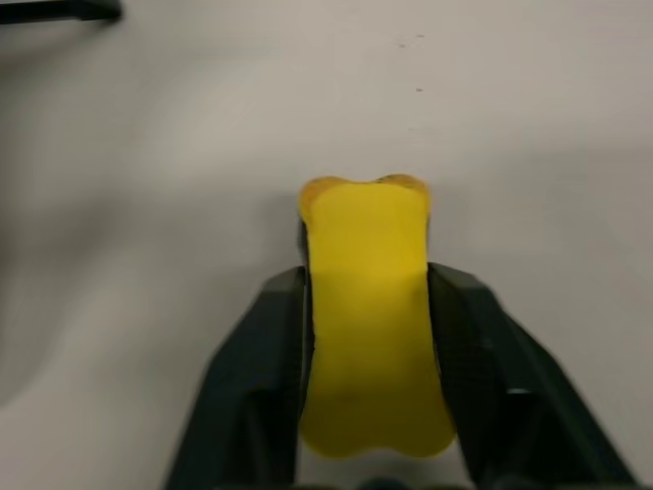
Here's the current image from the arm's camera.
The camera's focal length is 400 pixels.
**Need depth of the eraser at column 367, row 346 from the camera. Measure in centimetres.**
8.9

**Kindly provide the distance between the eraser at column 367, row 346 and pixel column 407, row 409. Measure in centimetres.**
1.6

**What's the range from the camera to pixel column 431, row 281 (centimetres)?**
9.5

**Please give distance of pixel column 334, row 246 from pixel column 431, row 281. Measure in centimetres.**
2.4

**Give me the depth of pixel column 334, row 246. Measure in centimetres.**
9.8

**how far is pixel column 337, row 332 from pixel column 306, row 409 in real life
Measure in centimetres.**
1.8

